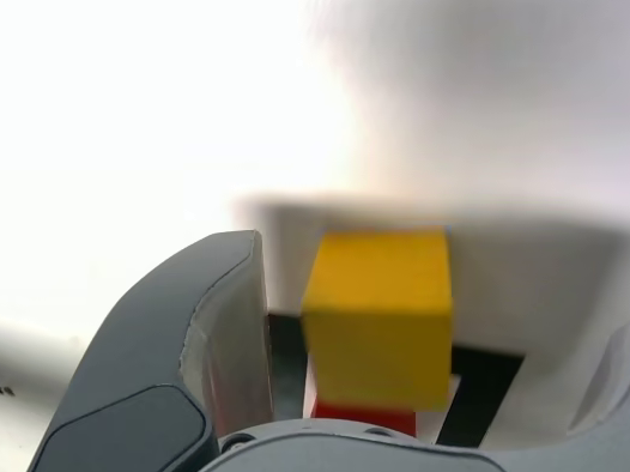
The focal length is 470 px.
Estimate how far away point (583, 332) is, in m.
0.157
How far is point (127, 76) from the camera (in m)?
0.146
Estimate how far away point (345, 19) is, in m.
0.121
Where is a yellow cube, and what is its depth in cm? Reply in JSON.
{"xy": [377, 295], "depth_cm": 12.5}
